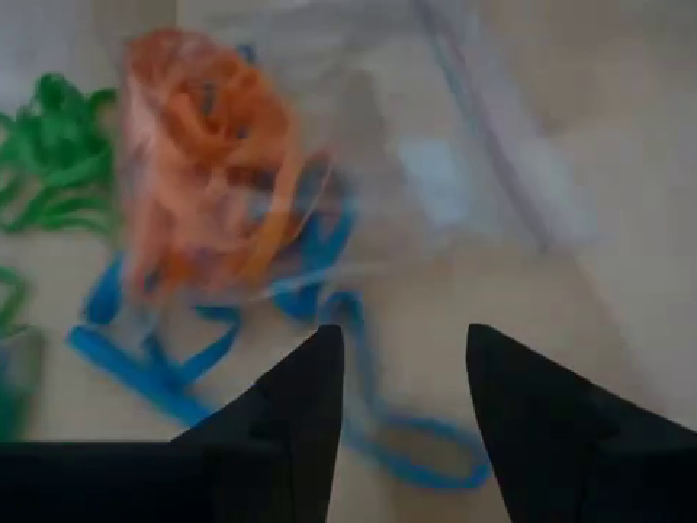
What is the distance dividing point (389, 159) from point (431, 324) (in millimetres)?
74

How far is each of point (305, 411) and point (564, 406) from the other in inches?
1.48

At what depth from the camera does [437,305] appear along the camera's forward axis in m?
0.161

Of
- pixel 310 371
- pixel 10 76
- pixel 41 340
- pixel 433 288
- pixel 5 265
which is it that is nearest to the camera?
pixel 310 371

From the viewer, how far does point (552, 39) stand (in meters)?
0.205

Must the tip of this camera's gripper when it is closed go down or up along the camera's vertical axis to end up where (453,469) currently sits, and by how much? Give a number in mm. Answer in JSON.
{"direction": "down", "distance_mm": 42}

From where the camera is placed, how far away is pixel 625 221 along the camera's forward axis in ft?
0.527

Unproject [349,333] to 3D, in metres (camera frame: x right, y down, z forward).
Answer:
(0.000, 0.025, 0.163)

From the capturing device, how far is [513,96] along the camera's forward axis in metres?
0.196

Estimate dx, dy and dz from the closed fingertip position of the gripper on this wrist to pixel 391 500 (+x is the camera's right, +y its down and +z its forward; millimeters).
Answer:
(-2, 51, 28)

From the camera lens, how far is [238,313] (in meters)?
0.176

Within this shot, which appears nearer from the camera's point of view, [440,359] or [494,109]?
[440,359]

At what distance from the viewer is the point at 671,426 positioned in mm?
61

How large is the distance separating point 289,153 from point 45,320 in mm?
120

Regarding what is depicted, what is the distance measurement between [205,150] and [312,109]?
6.2cm

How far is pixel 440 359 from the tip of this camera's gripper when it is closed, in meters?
0.048

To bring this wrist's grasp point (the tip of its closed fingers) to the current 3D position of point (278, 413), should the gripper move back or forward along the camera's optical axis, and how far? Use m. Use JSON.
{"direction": "back", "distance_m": 0.043}

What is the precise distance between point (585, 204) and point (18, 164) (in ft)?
0.843

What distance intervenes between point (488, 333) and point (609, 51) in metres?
0.164

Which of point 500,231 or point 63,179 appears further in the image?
point 63,179

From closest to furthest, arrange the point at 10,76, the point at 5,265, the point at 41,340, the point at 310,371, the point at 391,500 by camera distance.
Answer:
the point at 310,371 → the point at 391,500 → the point at 41,340 → the point at 5,265 → the point at 10,76

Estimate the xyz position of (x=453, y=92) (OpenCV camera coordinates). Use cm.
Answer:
(4.6, -7.4, 20.3)

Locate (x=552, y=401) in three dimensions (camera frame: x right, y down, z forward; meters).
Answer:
(0.031, 0.021, 0.069)

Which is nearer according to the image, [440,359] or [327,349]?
[327,349]

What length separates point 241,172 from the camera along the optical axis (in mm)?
176

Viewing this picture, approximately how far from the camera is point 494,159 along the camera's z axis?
0.183 metres

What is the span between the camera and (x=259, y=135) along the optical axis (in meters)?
0.185
